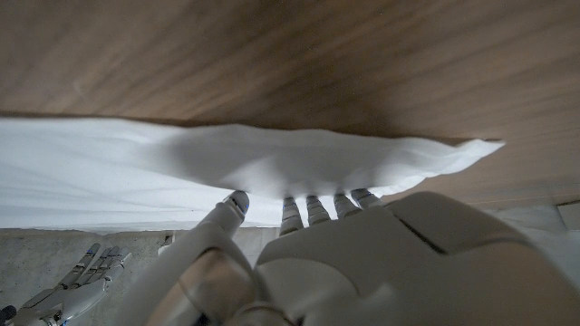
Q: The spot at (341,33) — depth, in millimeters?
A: 49
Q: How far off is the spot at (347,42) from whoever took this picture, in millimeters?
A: 51
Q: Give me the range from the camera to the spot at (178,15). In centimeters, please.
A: 4.5
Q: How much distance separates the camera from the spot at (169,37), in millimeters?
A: 49
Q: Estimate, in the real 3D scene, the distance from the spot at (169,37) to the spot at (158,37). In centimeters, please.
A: 0.3
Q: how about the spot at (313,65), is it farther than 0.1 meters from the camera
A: no
